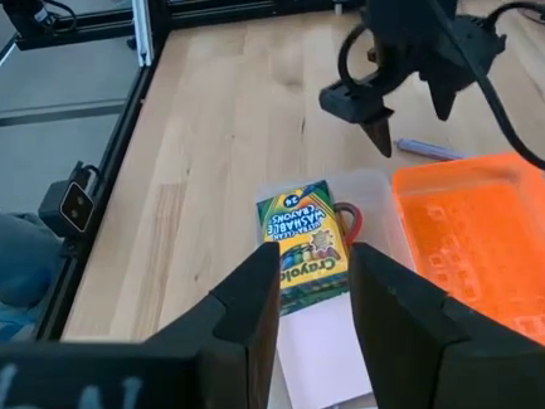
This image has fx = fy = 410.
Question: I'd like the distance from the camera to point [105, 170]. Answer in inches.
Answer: Approximately 20.0 in.

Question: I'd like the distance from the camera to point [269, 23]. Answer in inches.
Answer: Approximately 27.3 in.

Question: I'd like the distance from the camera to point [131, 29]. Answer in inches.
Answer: Approximately 28.8 in.

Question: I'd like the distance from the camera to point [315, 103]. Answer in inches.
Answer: Approximately 21.2 in.

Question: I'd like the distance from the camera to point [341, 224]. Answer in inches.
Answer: Approximately 14.4 in.

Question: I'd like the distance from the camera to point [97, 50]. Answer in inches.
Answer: Approximately 90.6 in.

